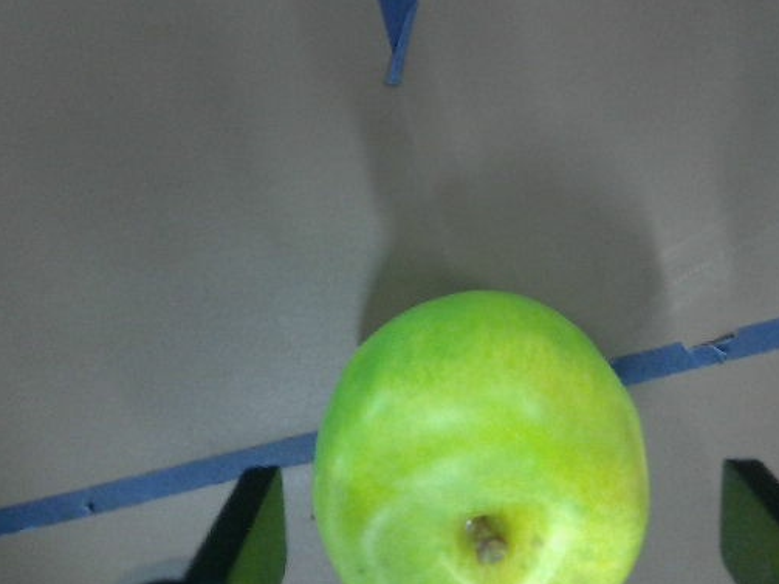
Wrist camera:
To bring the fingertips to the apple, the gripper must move 0.4 cm left, 1.1 cm up and 1.0 cm back.
